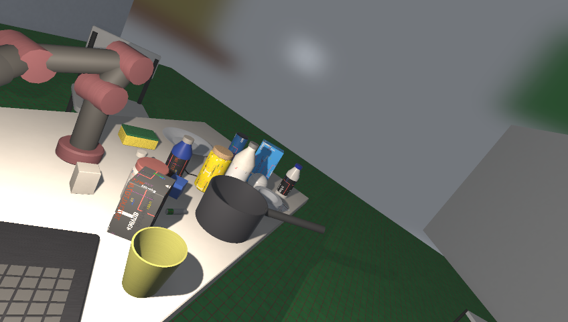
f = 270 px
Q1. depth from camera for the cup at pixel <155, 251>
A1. 49 cm

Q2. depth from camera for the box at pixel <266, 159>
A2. 103 cm

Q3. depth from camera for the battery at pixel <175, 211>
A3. 65 cm

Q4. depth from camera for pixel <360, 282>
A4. 245 cm

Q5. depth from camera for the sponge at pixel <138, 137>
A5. 83 cm

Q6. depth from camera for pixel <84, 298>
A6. 38 cm

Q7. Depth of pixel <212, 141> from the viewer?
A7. 123 cm

